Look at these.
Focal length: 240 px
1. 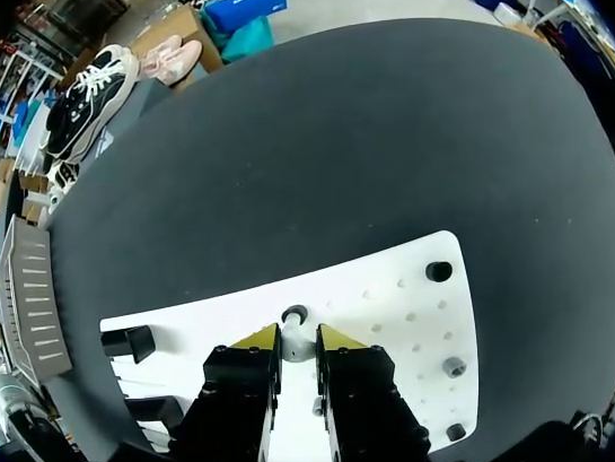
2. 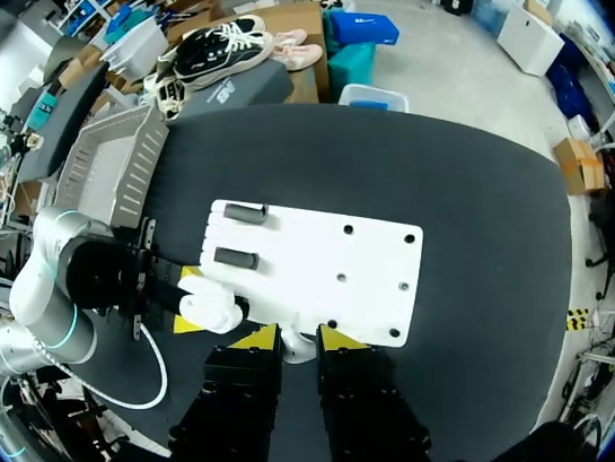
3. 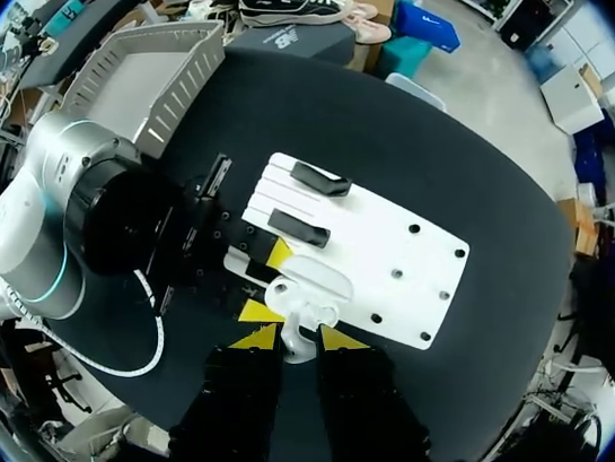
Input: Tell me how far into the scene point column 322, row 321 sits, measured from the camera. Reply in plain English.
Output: Somewhere near 14.2 centimetres.
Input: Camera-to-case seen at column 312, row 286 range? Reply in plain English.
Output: The depth is 14.2 centimetres.
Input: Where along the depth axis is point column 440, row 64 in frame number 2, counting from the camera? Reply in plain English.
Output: The camera is 120.8 centimetres from point column 440, row 64 in frame number 2.
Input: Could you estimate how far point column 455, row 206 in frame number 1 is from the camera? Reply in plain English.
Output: Roughly 12.6 centimetres.
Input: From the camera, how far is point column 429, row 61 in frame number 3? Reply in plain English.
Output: It's roughly 113.7 centimetres from the lens.
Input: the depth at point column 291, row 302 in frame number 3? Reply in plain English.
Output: Depth: 14.4 centimetres.
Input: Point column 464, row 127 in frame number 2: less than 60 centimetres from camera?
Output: Yep
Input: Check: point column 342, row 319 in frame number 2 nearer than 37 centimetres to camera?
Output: Yep
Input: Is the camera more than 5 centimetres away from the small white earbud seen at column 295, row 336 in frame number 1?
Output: Yep
